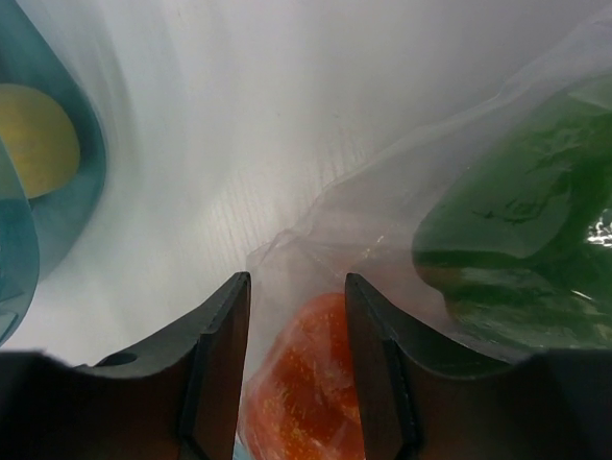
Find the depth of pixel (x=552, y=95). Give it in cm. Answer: 14.1 centimetres
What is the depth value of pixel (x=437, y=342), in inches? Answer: 3.3 inches
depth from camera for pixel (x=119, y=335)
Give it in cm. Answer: 28.6 centimetres
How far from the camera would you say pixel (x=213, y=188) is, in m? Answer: 0.213 metres
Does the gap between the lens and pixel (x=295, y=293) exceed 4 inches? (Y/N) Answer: Y
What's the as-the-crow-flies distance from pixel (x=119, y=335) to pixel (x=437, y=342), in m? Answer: 0.263 metres
